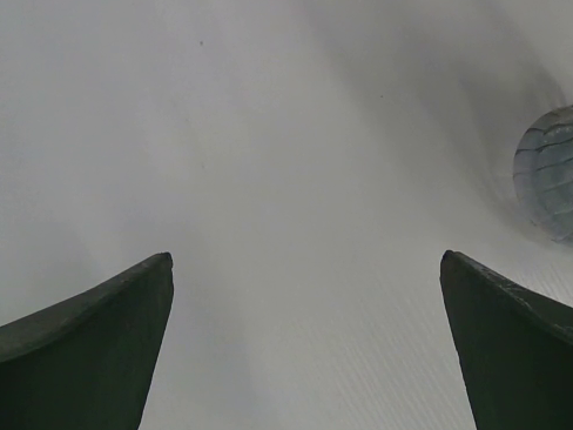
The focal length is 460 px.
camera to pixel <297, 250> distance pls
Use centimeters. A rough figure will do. 34 cm
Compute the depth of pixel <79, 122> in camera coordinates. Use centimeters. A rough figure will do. 37 cm
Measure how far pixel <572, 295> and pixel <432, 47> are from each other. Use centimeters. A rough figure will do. 22 cm
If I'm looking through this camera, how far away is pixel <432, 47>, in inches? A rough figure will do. 14 in
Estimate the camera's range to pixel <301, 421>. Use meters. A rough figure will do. 0.32 m
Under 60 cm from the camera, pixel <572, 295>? yes
